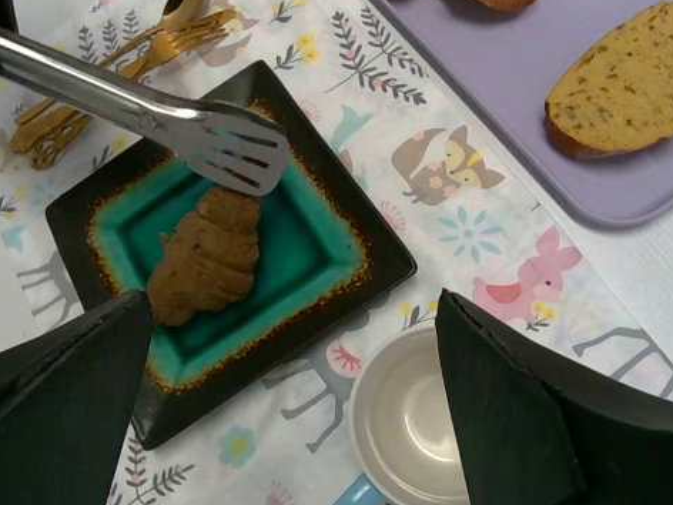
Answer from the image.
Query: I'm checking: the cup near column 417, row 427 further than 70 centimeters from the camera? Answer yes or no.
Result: No
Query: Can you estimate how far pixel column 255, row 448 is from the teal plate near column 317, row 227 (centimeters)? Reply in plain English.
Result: Straight-line distance, the teal plate near column 317, row 227 to pixel column 255, row 448: 14.9 centimeters.
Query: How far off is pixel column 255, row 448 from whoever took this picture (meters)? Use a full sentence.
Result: From the viewpoint of this photo, pixel column 255, row 448 is 0.356 meters away.
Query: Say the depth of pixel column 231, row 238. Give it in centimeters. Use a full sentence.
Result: Pixel column 231, row 238 appears at a camera distance of 34.6 centimeters.
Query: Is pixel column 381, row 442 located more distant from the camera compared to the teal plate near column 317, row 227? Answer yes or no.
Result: No
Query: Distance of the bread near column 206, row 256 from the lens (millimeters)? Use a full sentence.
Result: Looking through the camera, the bread near column 206, row 256 is about 344 millimeters away.
